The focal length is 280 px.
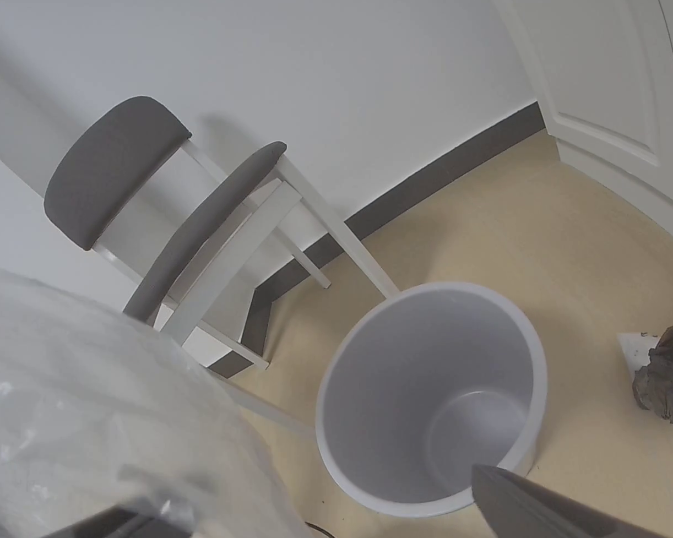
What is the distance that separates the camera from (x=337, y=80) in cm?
72.3

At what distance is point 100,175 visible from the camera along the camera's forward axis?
557mm

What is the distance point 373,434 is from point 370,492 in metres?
0.131

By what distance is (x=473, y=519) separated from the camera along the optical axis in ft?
0.881

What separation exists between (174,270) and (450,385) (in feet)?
1.422

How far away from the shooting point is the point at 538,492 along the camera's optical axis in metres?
0.051

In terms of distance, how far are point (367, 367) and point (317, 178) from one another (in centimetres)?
67.9

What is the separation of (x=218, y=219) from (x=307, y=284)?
2.232ft

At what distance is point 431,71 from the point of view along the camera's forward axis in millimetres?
707

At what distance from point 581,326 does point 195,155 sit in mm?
895

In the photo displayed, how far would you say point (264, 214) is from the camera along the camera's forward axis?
42.3cm

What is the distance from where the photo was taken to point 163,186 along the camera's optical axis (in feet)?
2.778

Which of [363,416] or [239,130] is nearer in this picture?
[363,416]

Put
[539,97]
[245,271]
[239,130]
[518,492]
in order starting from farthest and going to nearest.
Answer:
[245,271] → [239,130] → [539,97] → [518,492]

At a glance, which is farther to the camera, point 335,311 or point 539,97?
point 335,311

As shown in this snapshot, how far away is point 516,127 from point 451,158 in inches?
9.26

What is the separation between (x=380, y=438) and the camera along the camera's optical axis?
318 mm

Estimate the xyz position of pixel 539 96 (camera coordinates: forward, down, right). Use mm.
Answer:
(536, -419, 454)

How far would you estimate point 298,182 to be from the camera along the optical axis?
45.0cm

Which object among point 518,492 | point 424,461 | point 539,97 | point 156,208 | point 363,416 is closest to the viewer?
point 518,492

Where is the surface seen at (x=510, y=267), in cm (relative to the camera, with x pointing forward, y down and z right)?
(53.2, -1.4, 35.3)

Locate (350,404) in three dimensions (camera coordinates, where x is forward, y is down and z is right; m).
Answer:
(0.310, 0.158, 0.017)

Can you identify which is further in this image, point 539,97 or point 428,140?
point 428,140
